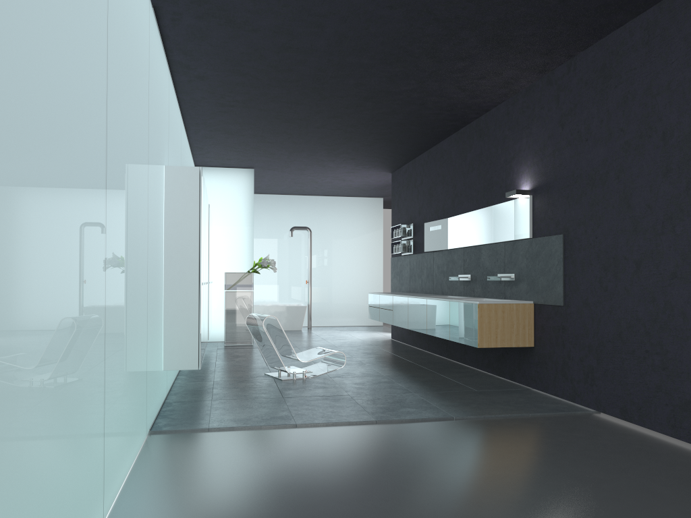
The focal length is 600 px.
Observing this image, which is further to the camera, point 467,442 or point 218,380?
point 218,380

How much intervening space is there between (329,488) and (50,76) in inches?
113

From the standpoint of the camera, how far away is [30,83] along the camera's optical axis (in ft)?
6.65

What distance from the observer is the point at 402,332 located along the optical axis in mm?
12790

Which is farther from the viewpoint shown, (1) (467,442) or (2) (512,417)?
(2) (512,417)

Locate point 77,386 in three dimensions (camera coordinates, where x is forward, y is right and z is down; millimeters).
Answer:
(2693, -1208, 514)

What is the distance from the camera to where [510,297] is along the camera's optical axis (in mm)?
7931

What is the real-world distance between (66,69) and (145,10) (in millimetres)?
2787

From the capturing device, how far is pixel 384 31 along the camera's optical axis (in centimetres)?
588

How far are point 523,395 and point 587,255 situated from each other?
1.82 metres

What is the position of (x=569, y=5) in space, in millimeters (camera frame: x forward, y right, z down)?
(5315, 1993, -2373)

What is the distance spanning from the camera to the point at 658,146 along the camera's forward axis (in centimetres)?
526

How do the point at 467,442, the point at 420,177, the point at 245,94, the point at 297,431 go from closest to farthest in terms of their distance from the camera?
the point at 467,442
the point at 297,431
the point at 245,94
the point at 420,177

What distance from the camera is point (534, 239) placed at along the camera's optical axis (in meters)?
7.33

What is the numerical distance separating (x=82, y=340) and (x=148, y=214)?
2530 mm

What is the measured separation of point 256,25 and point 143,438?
12.8 ft

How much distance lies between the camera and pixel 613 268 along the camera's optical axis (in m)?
5.86

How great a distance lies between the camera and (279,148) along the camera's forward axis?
11090 mm

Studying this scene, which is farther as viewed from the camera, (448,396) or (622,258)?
(448,396)

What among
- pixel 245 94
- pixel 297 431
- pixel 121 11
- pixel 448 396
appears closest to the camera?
pixel 121 11

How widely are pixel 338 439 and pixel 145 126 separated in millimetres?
3075

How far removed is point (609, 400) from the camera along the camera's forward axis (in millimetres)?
5908

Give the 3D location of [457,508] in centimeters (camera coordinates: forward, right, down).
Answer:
(356, 67, 141)
